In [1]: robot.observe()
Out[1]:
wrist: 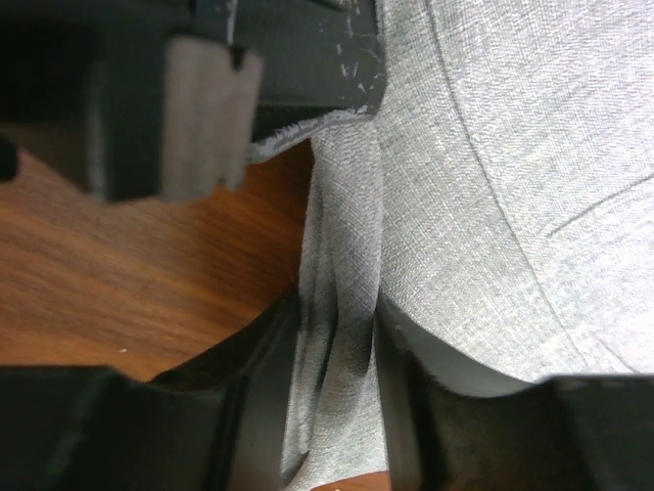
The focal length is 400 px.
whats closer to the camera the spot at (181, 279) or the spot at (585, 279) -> spot at (181, 279)
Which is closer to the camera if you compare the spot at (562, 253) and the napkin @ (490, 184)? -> napkin @ (490, 184)
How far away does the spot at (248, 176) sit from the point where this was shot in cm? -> 12.6
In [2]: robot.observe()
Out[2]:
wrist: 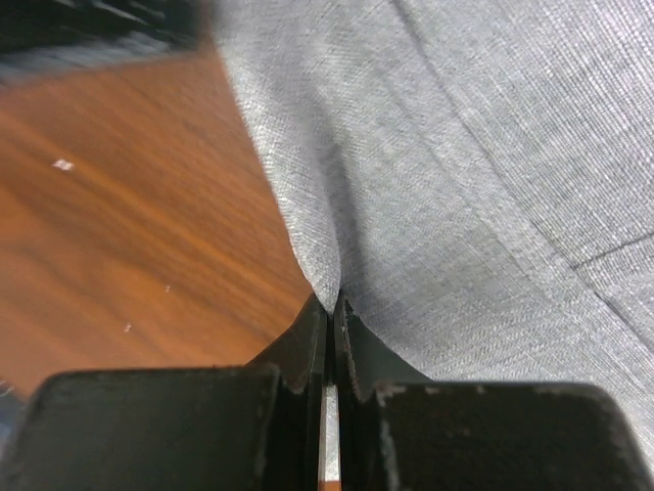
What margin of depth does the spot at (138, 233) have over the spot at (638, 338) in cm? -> 4.9
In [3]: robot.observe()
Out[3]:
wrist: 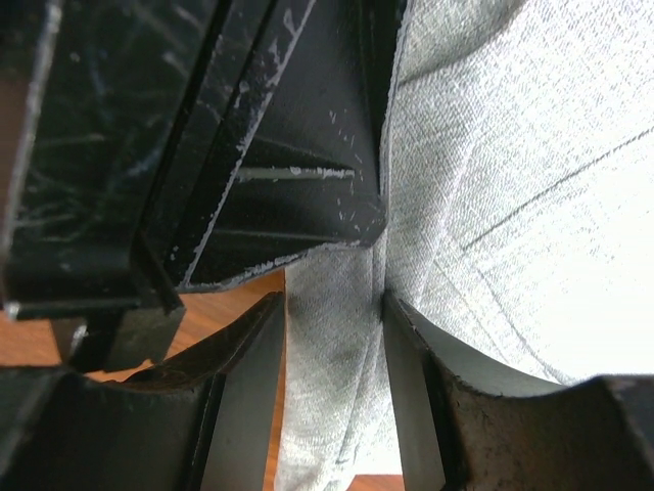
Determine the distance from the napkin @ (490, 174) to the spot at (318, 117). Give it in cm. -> 8.0
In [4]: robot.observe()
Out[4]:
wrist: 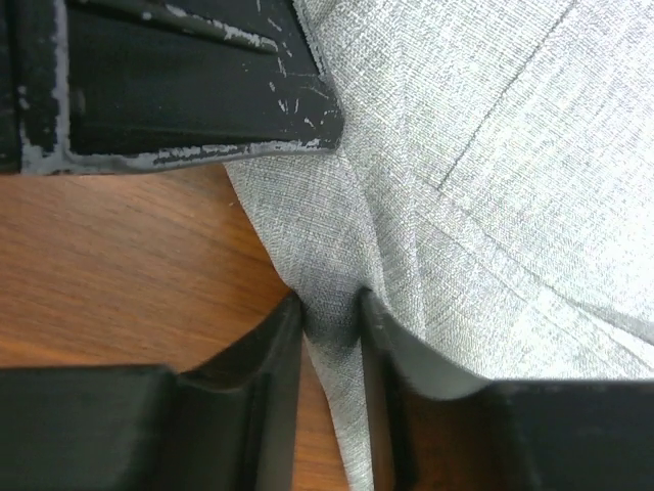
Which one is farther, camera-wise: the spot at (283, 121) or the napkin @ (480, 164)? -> napkin @ (480, 164)
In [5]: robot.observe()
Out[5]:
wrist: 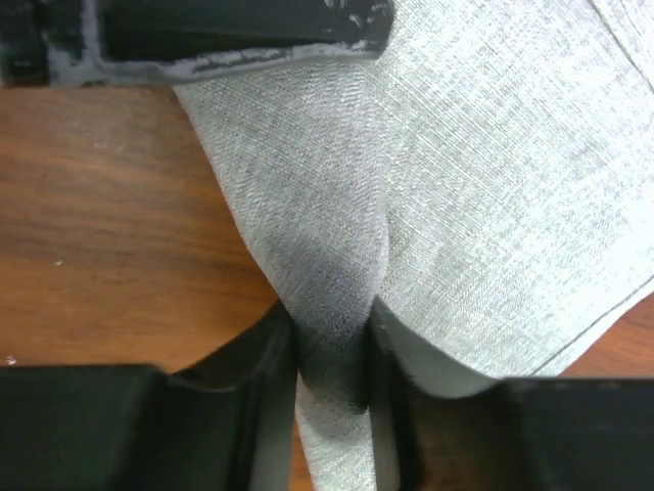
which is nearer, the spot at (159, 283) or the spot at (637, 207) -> spot at (159, 283)
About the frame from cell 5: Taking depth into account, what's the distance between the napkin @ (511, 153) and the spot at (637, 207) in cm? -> 7.0
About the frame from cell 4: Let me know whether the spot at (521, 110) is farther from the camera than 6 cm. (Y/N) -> Y
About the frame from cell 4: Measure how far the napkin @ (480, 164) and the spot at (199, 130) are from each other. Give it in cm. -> 9.7
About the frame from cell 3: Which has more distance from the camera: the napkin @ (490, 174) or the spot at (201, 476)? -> napkin @ (490, 174)
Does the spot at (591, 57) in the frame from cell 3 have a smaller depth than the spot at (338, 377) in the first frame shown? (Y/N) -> Y
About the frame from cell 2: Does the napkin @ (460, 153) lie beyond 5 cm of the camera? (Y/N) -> Y
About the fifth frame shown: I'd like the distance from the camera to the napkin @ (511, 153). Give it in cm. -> 14.6
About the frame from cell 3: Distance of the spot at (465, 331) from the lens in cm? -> 17.3
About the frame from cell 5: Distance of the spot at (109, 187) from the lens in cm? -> 12.5
